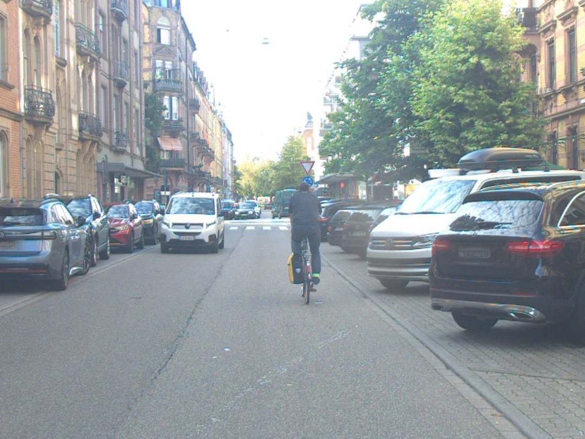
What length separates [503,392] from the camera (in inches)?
273

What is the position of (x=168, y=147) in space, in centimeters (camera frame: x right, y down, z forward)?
(-1144, -631, 7863)

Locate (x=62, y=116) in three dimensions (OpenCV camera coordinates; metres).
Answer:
(-9.32, -3.97, 34.50)

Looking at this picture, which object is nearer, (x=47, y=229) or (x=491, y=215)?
(x=491, y=215)

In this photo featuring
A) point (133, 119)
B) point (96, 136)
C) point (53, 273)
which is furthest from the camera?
point (133, 119)

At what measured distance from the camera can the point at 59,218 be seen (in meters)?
14.1

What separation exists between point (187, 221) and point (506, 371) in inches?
755

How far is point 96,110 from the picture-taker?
134 feet

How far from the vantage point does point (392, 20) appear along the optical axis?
43805 millimetres

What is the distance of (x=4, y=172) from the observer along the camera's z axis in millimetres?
26891

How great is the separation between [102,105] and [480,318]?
34230 millimetres

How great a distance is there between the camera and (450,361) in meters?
8.35

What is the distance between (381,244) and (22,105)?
57.2 ft

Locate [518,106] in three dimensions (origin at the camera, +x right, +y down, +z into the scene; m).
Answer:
(8.40, -4.00, 31.80)

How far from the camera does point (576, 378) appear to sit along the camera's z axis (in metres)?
7.26

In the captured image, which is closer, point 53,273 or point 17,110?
point 53,273

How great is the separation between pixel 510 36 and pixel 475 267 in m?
24.2

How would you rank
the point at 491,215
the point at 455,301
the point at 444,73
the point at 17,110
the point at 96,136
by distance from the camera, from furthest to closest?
the point at 96,136 > the point at 444,73 > the point at 17,110 > the point at 491,215 > the point at 455,301

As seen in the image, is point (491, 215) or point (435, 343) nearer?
point (435, 343)

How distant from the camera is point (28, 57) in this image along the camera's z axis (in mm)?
29487

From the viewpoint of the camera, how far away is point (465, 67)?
1206 inches

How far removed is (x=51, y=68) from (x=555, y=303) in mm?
26624

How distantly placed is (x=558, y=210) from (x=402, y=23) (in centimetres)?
3676
